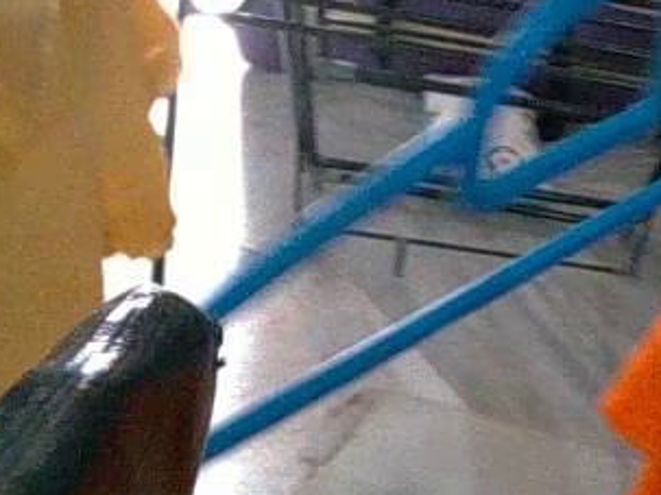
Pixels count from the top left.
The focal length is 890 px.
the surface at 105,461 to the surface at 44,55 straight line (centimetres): 28.2
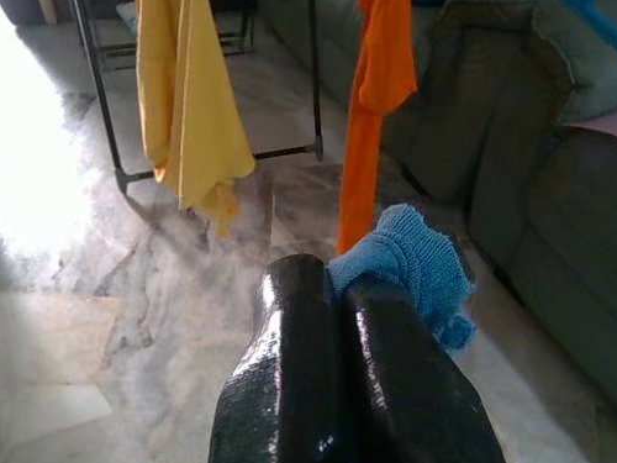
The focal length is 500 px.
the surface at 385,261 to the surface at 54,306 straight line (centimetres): 105.6
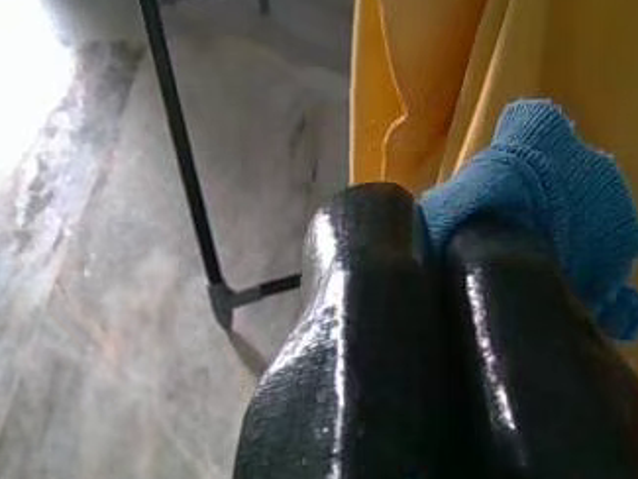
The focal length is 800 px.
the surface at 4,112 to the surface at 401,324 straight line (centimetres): 120.3
